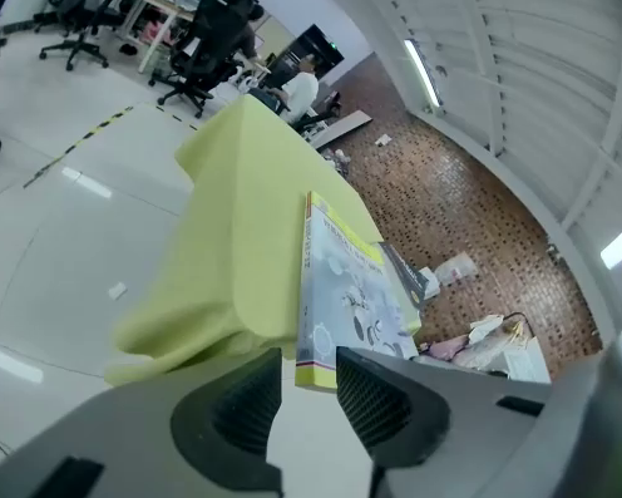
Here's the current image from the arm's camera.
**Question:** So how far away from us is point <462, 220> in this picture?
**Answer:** ~226.8 centimetres.

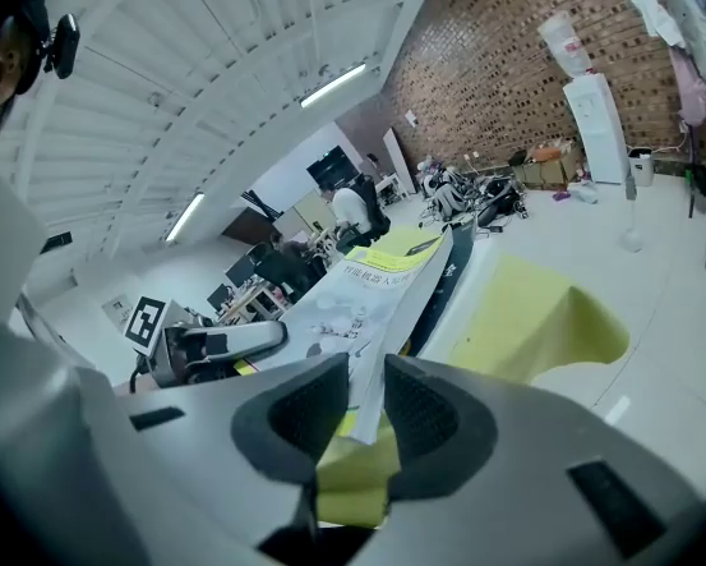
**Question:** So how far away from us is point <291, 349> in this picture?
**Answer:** ~17.5 centimetres.

